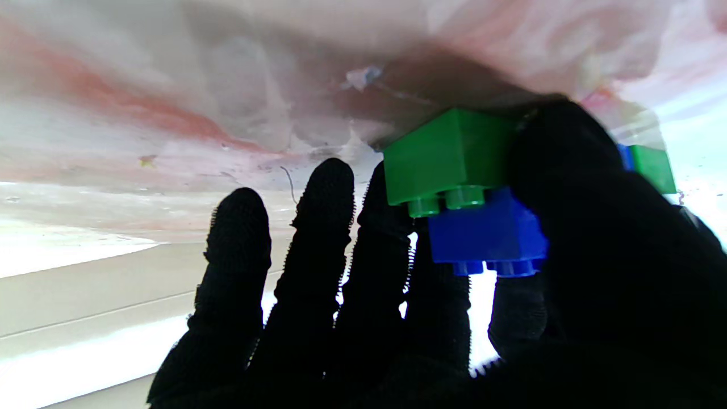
(1) Roughly how much farther back than point (594, 138) is point (669, 184)?
a. 0.060 m
b. 0.114 m
c. 0.032 m
d. 0.216 m
Solution: a.
(2) Tell me the distance from the camera to point (187, 145).
a. 0.088 m
b. 0.170 m
Solution: a.
(3) Find the depth of point (580, 87).
a. 0.098 m
b. 0.050 m
c. 0.070 m
d. 0.138 m
Solution: c.
(4) Checking: how far is point (437, 361) from my camera right now?
a. 0.189 m
b. 0.131 m
c. 0.091 m
d. 0.273 m
Solution: c.
(5) In three-dimensional space, how far apart are point (213, 282) and point (669, 184)?
a. 0.181 m
b. 0.128 m
Solution: a.
(6) Estimate depth: point (196, 219).
a. 0.216 m
b. 0.131 m
c. 0.048 m
d. 0.080 m
Solution: a.
(7) How far away does point (213, 282) sit from the point where this was shot?
a. 0.204 m
b. 0.023 m
c. 0.048 m
d. 0.099 m
Solution: d.
(8) What's the spatial distance between point (594, 138) and point (580, 87)?
Solution: 0.013 m.
